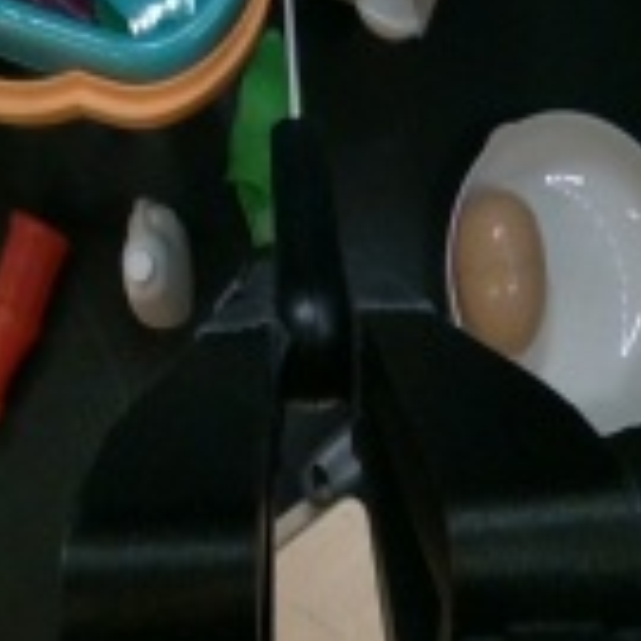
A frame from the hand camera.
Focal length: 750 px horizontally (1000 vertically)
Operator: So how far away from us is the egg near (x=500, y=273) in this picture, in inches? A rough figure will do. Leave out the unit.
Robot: 14
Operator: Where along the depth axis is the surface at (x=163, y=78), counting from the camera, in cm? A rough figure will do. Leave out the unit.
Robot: 26
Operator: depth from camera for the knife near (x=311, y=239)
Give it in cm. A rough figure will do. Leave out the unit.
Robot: 13
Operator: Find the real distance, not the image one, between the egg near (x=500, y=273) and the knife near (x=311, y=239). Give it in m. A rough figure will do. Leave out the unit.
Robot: 0.24
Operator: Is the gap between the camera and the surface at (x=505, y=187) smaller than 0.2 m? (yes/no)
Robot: no
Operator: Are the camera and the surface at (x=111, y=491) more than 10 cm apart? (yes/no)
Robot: no
